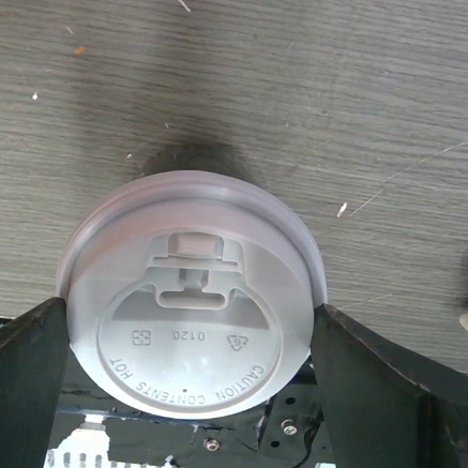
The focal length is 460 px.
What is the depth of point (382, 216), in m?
0.24
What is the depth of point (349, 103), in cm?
21.4
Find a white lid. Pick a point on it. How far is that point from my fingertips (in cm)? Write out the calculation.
Where the fingertips would meet: pixel (189, 314), depth ~ 14.9 cm
White lid: pixel (190, 276), depth ~ 13.7 cm
Forward = object depth - fingertip depth = 13.7 - 14.9 = -1.2 cm
Right of the fingertips ~ 0.0 cm
Down from the fingertips ~ -1.3 cm
Distance = sqrt(forward**2 + right**2 + down**2) = sqrt((-1.2)**2 + 0.0**2 + (-1.3)**2) = 1.8 cm
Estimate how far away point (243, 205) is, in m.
0.14
